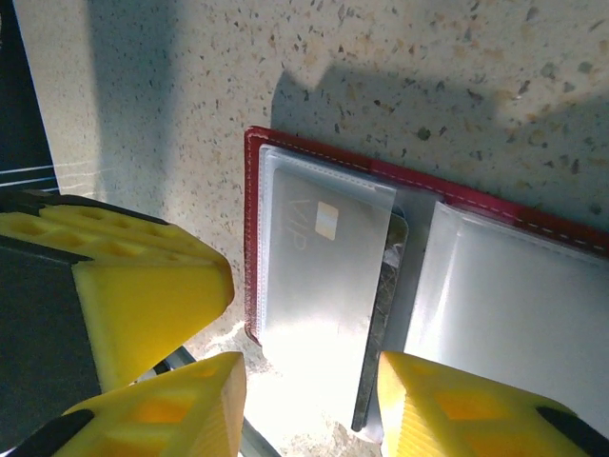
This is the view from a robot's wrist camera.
Which one is more distant from the lens: point column 321, row 152 or point column 547, row 267? Answer in JSON.
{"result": "point column 321, row 152"}
Tell me if point column 153, row 214 is beyond 60 centimeters from the camera. Answer in JSON.
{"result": false}
Estimate the true distance between point column 229, row 321 and point column 321, row 152. Give it in cm. Answer in JSON.
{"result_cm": 12.8}
Say which is more distant from the camera: point column 514, row 370 or point column 283, row 420. Answer in JSON.
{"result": "point column 283, row 420"}
Is point column 229, row 321 less than 9 centimeters from the camera? Answer in JSON.
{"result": false}
